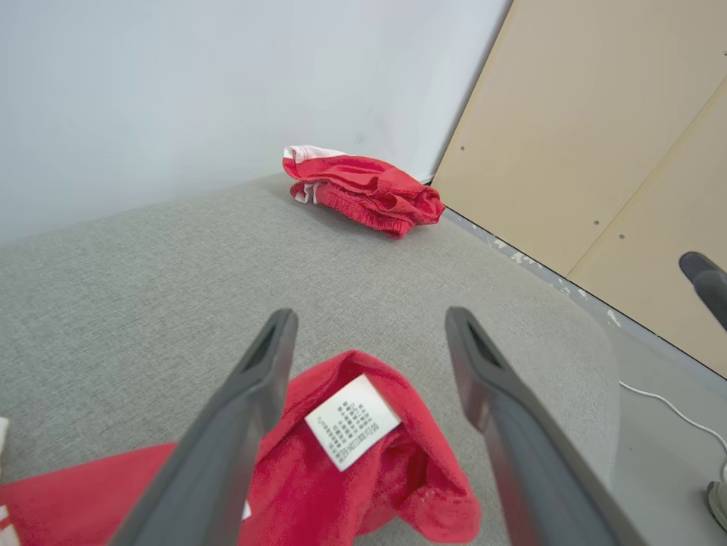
### I'm curious how wide the white label is. Measure in cm.
around 2.9 centimetres

### Quick one: depth of the white label (cm)?
around 14.2 centimetres

